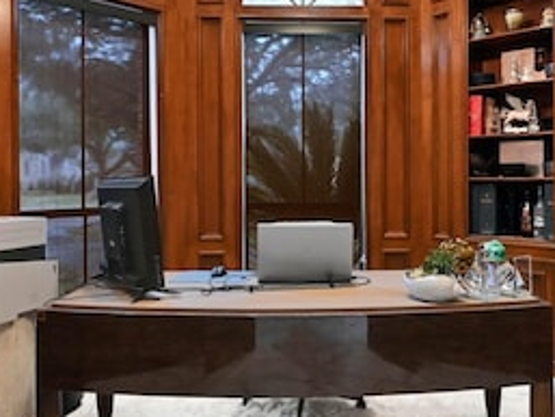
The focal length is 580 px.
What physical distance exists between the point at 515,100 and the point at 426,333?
93.1 inches

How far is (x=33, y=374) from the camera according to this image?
2.58 m

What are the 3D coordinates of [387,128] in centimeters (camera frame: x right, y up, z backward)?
(83, 59, -419)

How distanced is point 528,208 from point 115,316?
2.81 meters

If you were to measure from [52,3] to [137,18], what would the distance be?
563mm

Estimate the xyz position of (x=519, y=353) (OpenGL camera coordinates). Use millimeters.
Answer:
(903, -531, -2113)

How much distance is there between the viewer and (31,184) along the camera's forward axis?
141 inches

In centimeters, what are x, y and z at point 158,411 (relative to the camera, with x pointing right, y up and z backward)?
(-61, -107, -318)

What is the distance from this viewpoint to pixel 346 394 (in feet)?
6.75

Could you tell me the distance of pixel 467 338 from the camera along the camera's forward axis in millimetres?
2099

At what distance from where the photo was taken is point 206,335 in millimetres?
2117

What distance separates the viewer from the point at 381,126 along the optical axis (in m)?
4.20

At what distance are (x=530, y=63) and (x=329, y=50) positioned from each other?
1428 mm

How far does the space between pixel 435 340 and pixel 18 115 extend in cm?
265

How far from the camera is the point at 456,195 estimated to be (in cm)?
396

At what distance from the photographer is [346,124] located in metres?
4.31

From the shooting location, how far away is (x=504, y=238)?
376 cm

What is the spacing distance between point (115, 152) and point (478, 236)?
2.53 metres
